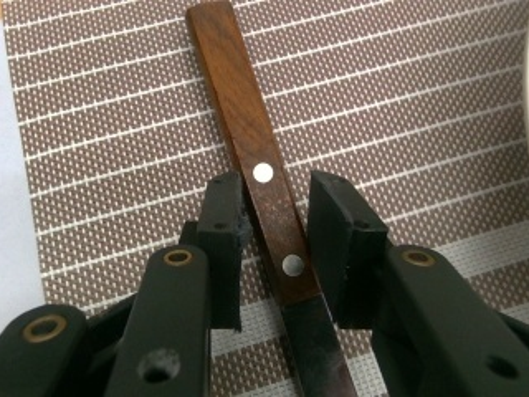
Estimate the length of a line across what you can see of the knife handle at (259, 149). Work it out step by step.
Real size ≈ 1.3 cm
Opposite edges: (231, 159), (277, 144)
Apparent size = √((277 - 231)² + (159 - 144)²) = 48 px
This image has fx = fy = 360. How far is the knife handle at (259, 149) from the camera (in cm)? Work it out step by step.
Depth = focal length · real size / apparent size = 360 · 1.3 / 48 = 9.8 cm
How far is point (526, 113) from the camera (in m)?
0.082
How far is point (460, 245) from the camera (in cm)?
11.1
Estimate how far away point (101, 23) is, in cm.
13.1
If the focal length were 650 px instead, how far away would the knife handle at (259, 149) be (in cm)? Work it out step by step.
Depth = focal length · real size / apparent size = 650 · 1.3 / 48 = 17.6 cm
